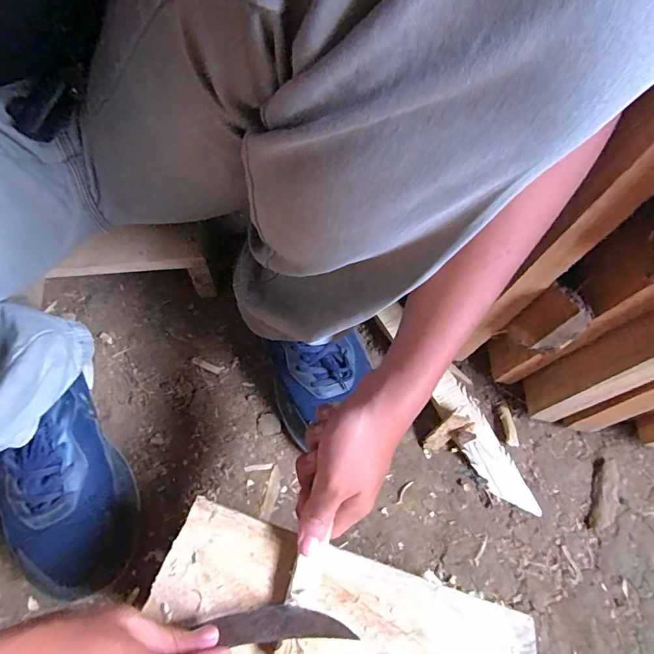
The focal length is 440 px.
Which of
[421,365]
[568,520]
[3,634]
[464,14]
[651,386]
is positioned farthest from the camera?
[568,520]

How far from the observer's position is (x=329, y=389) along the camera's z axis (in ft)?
1.500

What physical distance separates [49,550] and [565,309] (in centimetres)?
49.5

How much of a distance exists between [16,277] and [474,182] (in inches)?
12.85

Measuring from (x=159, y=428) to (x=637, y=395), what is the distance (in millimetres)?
501

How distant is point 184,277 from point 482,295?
15.59 inches

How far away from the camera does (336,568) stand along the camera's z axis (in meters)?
0.317

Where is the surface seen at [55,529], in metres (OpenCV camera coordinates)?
(-0.239, 0.178, 0.384)

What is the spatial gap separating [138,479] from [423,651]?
0.317 metres

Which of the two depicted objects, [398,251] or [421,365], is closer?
[398,251]

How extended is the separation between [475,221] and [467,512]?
38.8cm

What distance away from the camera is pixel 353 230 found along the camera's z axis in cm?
18.4

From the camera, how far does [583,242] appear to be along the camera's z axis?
13.68 inches

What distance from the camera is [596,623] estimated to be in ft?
1.415

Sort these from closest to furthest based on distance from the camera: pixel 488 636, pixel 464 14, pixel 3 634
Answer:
pixel 464 14, pixel 3 634, pixel 488 636

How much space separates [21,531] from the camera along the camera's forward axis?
1.276 ft

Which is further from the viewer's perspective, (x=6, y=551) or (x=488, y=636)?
(x=6, y=551)

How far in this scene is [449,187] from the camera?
0.494 feet

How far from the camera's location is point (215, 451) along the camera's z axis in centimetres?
47.9

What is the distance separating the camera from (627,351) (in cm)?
40.3

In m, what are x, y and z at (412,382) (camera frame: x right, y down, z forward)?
(0.056, 0.036, 0.286)

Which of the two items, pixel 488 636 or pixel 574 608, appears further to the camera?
pixel 574 608

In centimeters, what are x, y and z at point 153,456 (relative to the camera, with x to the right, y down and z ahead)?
(-18.9, 14.1, 47.5)
